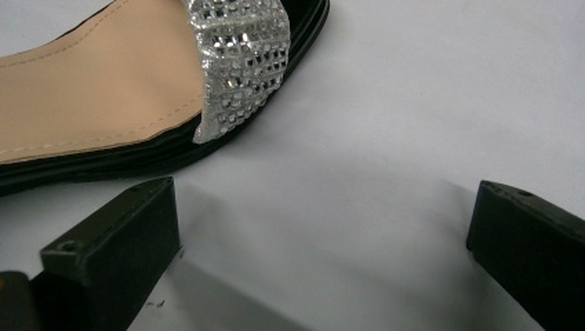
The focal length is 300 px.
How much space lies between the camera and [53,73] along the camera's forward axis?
10.1cm

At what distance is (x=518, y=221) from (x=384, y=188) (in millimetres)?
44

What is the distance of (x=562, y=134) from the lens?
0.116 meters

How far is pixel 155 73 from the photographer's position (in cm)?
10.8

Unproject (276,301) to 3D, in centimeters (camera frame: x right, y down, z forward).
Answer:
(-0.5, 4.2, 9.1)

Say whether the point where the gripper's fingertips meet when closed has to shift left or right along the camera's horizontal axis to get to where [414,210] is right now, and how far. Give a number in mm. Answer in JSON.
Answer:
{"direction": "right", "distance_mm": 33}

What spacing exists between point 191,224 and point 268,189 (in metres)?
0.029

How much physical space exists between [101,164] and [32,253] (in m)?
0.042

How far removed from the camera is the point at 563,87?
4.97 inches

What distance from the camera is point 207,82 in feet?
0.267

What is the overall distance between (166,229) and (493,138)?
4.72 inches

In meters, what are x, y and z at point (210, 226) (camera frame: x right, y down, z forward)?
(-0.028, 0.021, 0.102)

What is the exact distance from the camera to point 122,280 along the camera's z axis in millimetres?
58

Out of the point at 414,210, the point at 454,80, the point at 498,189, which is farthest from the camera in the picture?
the point at 454,80

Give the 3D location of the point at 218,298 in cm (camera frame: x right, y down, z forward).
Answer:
(-2.3, 4.1, 9.2)

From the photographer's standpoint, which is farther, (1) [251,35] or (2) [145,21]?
(2) [145,21]

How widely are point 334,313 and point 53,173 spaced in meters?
0.090

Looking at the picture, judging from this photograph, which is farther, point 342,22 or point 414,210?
point 342,22

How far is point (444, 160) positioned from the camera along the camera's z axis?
4.39 inches

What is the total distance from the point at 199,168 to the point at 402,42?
107mm

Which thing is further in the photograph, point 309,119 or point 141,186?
point 309,119

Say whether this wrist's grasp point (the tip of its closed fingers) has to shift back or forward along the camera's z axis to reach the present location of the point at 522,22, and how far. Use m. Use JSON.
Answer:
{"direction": "forward", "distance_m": 0.031}

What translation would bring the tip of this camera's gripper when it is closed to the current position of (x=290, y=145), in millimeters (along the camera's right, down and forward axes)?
(-9, -14, 2)

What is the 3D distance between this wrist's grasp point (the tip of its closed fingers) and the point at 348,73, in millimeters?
52

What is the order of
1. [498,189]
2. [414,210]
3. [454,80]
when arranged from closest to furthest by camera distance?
[498,189] < [414,210] < [454,80]

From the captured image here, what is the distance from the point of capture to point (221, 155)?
11.3 cm

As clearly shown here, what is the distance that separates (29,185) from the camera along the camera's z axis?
0.083 m
